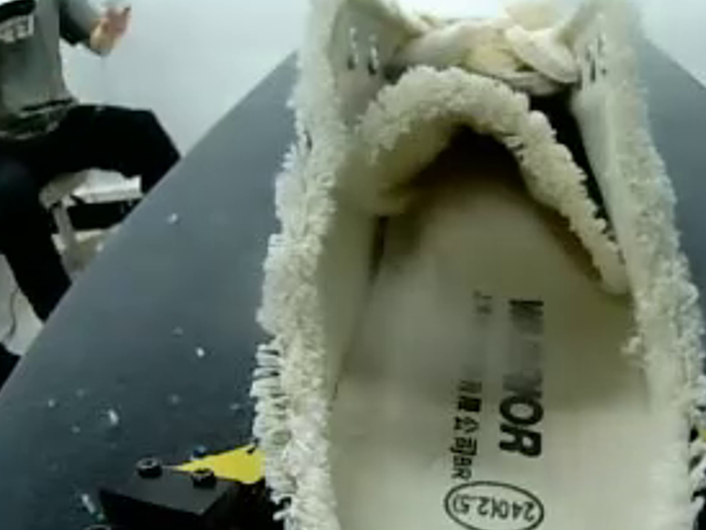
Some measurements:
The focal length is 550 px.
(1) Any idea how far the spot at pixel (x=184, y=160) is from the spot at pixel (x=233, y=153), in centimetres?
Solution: I'd say 3.3 centimetres.
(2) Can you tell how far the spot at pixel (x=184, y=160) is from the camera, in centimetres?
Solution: Approximately 32.5 centimetres.
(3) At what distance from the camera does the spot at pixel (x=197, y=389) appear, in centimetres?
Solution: About 16.1 centimetres from the camera.
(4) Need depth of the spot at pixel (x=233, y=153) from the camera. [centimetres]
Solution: Approximately 32.2 centimetres.
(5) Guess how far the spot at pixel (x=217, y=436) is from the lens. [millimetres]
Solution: Somewhere near 145 millimetres.
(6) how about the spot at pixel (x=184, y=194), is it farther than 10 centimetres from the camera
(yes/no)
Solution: Yes
